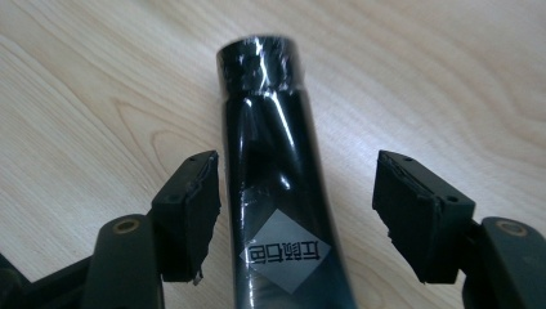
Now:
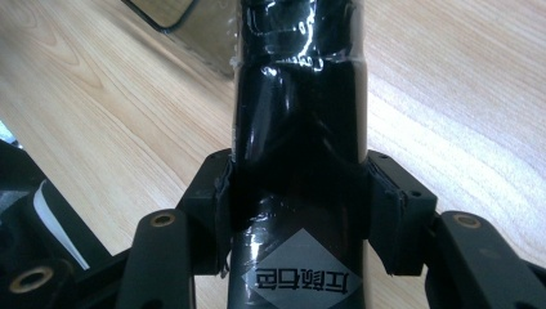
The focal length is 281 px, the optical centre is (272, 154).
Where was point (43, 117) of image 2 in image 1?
out of view
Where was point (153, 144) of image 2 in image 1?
[33, 48]
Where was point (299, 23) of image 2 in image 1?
moved
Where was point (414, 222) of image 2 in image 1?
on the gripper
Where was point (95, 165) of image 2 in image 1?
out of view
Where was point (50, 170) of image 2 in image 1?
out of view
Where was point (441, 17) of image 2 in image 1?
out of view
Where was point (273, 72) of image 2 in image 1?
moved
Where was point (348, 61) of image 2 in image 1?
moved
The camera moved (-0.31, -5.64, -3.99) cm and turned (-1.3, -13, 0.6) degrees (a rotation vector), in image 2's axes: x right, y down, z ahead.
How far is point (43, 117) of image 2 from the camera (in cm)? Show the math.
In image 1: out of view, so can't triangulate
Depth ≈ 26.6 cm
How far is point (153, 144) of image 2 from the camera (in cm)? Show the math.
In image 1: (33, 48)
Lens distortion: small
Without the rotation = (33, 48) rotated by (1.3, 13, -0.6) degrees = (124, 58)
Shift in y = 58 - 144 = -86 px
Pixels from centre = 58 - 154 = -96 px
Depth = (focal length · move down - pixels from centre · move ahead) / shift = (281 · (-5.64) - (-96) · (-3.99)) / (-86) = (-1584.84 - 383.04) / (-86) = -1967.88 / (-86) = 22.9 cm
